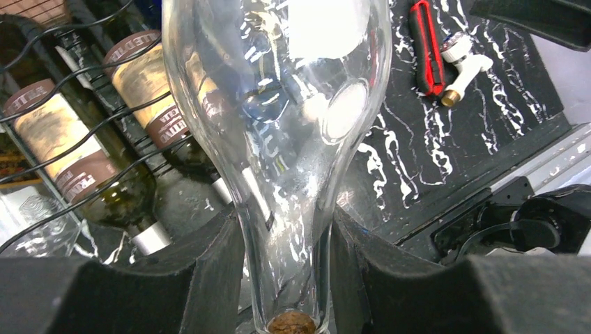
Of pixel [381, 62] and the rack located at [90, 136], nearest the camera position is pixel [381, 62].
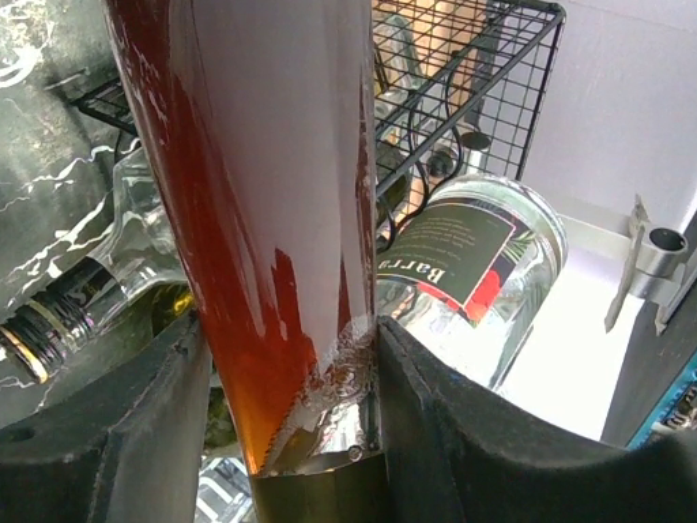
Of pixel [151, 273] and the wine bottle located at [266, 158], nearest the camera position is the wine bottle located at [266, 158].
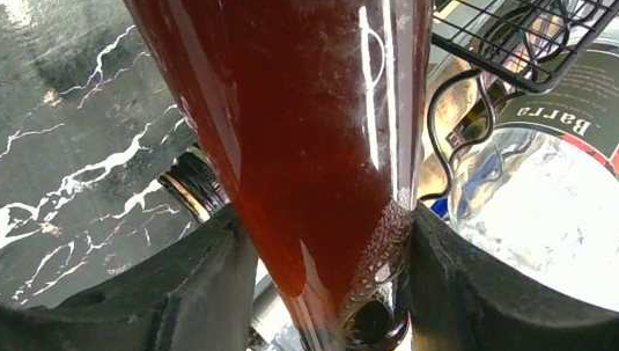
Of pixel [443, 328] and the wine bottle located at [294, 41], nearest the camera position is the wine bottle located at [294, 41].
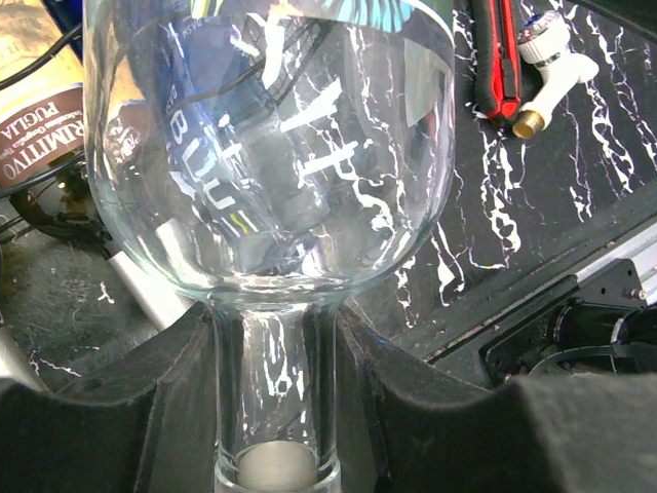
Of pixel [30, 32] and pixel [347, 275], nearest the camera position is pixel [347, 275].
